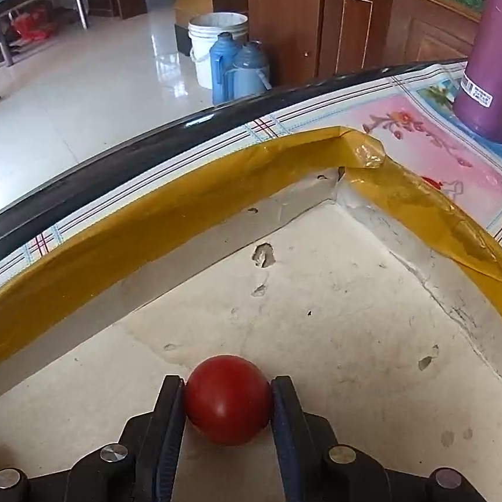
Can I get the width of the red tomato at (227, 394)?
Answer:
The breadth of the red tomato at (227, 394) is about 1.1 in.
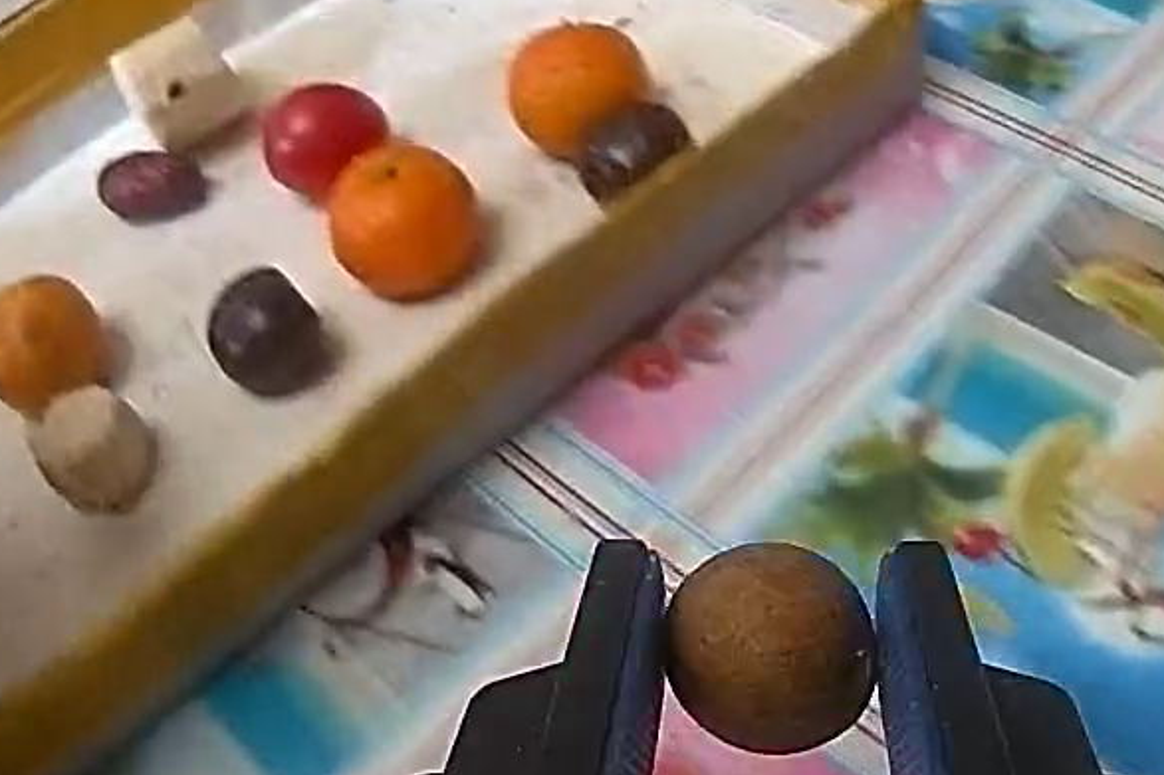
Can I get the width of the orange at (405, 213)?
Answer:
The breadth of the orange at (405, 213) is about 1.4 in.
